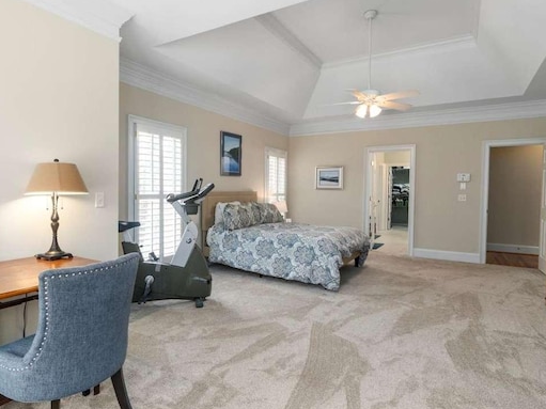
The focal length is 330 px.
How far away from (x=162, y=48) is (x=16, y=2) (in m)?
1.56

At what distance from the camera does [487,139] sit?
6027 millimetres

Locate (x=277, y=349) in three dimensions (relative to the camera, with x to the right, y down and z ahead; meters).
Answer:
(0.03, 1.18, 2.70)

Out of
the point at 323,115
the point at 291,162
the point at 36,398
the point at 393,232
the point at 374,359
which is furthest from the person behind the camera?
the point at 393,232

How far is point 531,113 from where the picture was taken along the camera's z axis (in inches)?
225

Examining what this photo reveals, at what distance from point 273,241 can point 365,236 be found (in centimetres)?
170

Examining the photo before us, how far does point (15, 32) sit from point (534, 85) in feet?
19.9

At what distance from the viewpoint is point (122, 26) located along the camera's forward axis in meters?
3.17

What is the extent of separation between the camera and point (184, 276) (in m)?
3.62

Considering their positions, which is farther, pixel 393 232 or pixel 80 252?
pixel 393 232

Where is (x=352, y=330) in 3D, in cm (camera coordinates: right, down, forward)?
(73, 117, 310)

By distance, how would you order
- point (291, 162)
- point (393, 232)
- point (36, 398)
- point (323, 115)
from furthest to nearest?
point (393, 232) > point (291, 162) > point (323, 115) > point (36, 398)

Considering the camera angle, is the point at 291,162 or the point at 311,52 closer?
the point at 311,52

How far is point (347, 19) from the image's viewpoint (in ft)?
13.9

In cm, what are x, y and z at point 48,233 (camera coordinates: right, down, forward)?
(-176, 23, 257)

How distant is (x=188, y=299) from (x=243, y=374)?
161 cm

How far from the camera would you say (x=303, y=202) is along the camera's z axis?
769 cm

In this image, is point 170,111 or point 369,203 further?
point 369,203

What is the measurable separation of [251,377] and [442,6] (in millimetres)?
4488

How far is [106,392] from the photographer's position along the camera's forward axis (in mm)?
2105

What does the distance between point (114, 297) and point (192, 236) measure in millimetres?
2132

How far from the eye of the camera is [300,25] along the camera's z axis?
4386 mm

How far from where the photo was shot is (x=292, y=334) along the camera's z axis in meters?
2.99
